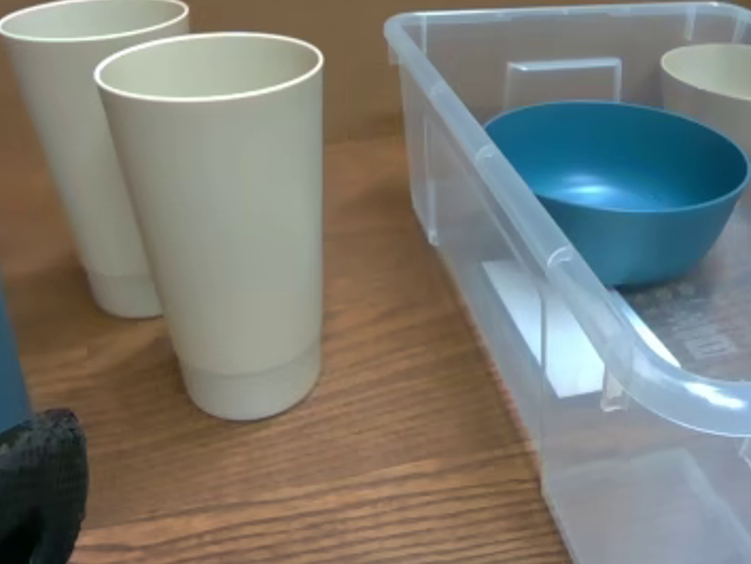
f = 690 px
(1) How far from the camera would you say the blue bowl at pixel (635, 177) is in centimetres? Return JSON.
Solution: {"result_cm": 49.3}
(2) Checking alignment with the blue bowl at pixel (635, 177): does the arm go left or right? Return JSON.
Solution: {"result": "right"}
